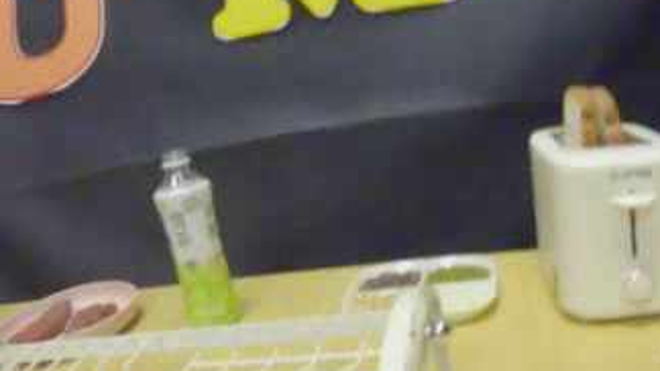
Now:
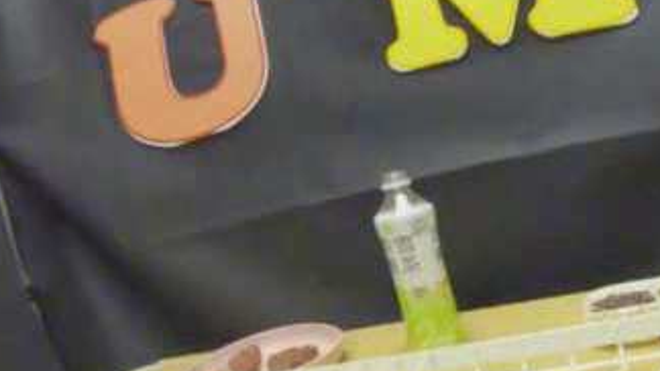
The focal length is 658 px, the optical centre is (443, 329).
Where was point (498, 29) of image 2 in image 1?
[321, 2]
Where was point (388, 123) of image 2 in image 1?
[211, 89]
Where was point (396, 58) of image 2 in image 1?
[221, 26]
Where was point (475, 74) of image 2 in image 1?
[297, 45]
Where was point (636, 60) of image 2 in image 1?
[456, 38]
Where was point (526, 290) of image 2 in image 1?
[321, 258]
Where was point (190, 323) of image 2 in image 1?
[25, 270]
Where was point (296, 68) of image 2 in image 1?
[131, 32]
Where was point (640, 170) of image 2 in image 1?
[440, 148]
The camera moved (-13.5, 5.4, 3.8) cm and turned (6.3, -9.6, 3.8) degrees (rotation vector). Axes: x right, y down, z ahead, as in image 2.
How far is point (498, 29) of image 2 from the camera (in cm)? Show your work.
Match in image 1: (321, 2)
Lens distortion: too large to triangulate
Estimated depth ≈ 77.8 cm
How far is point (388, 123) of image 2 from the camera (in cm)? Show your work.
Match in image 1: (211, 89)
Lens distortion: too large to triangulate
Estimated depth ≈ 84.3 cm
